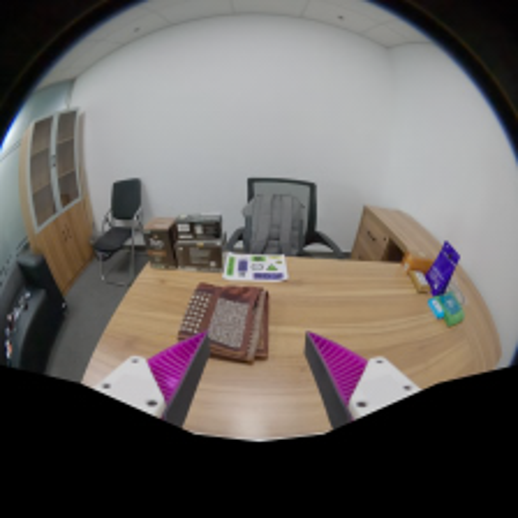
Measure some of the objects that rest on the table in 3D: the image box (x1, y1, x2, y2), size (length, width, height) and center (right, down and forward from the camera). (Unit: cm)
brown folded cloth: [178, 282, 268, 363], [18.5, 16.6, 5.0], [-7.2, 14.1, 42.6] cm

